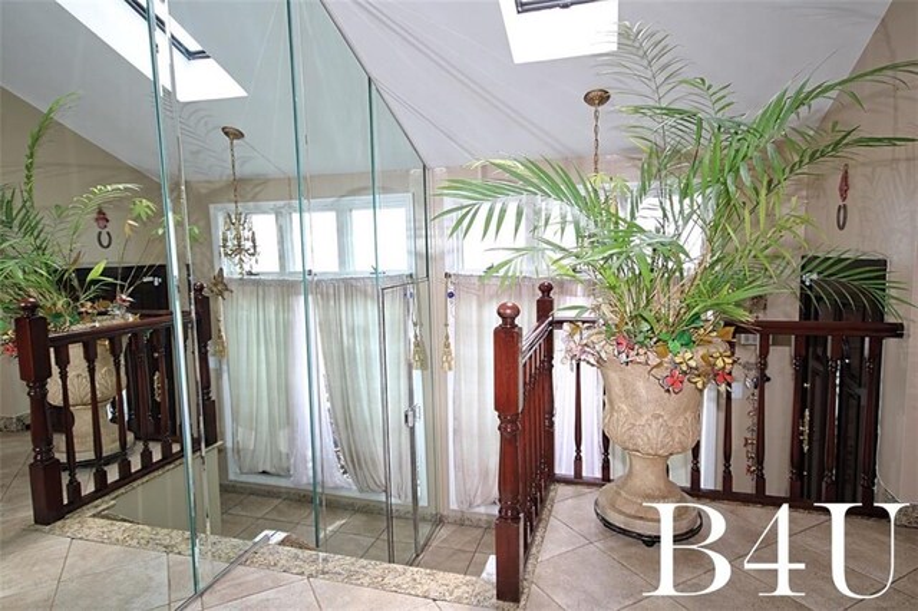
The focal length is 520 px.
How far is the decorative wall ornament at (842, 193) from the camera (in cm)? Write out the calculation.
Edge pixels: (844, 164), (840, 230)
Real size ≈ 34.8 cm
Size in pixels = √((844 - 840)² + (230 - 164)²) = 66 px
Depth = focal length × real size / size in pixels = 520 × 34.8 / 66 = 274.2 cm
